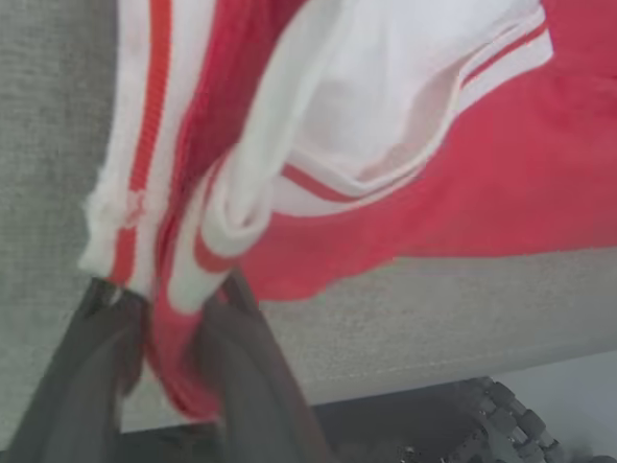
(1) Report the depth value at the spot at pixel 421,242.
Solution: It's roughly 18.7 cm from the lens.
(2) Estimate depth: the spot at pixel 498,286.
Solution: 23.1 cm or so.
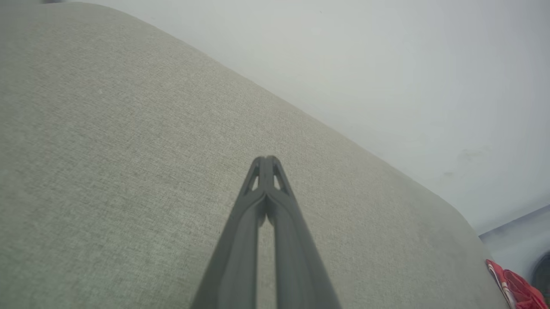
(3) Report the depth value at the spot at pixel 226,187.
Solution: It's roughly 21.6 cm from the lens.
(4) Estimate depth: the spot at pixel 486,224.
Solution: 93.9 cm or so.
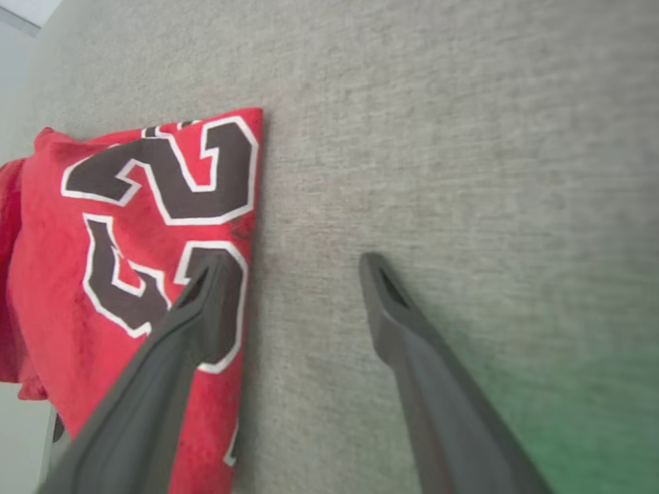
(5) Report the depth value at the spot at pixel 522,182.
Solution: It's roughly 8.3 cm from the lens.
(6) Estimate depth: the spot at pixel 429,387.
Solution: 6.9 cm or so.
